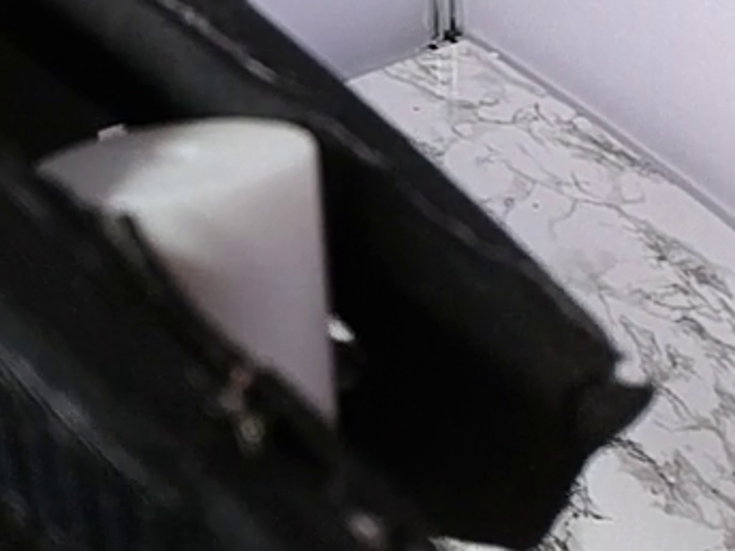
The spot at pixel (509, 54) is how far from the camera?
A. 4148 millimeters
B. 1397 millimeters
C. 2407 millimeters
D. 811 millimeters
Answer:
D
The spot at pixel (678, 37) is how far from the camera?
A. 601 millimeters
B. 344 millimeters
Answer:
A
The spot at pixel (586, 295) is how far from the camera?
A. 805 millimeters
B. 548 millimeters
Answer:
B
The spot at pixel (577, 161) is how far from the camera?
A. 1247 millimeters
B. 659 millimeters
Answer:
B
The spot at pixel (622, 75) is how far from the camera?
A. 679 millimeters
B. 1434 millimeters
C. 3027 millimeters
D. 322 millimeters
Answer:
A
